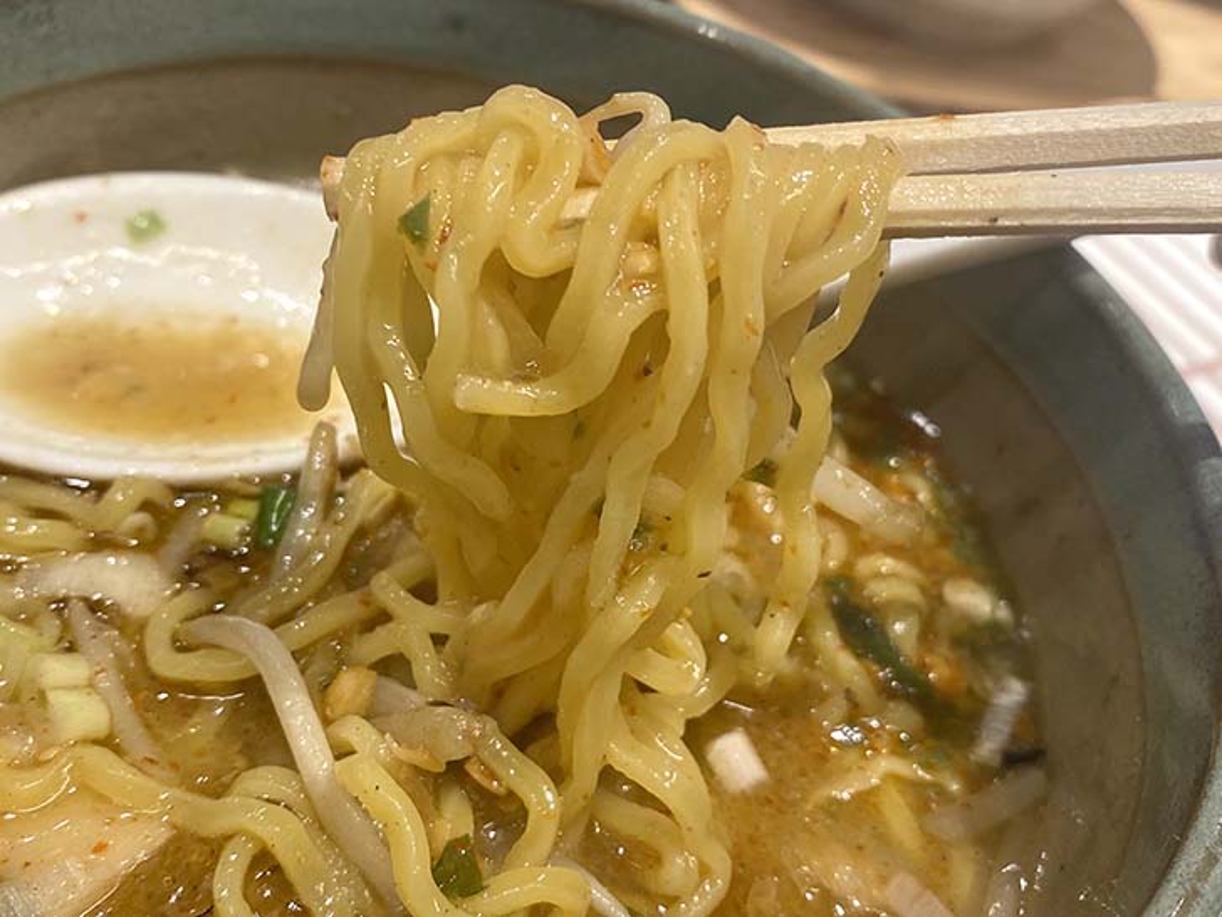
1. how big is the chopped green onion at (875,644) lengthwise
Roughly is fine. Tell me briefly.
Looks like 3 cm.
2. closer one? the noodle bundle at (598,403) / the chopped green onion at (875,644)
Tell me briefly.
The nearer one is the noodle bundle.
3. Measured side to side, is the noodle bundle at (598,403) larger than 10 cm?
nope
4. What width must the gripper clear to close on the chopsticks at (1048,193)? Roughly is fine. Tell me briefly.
Approximately 2 cm.
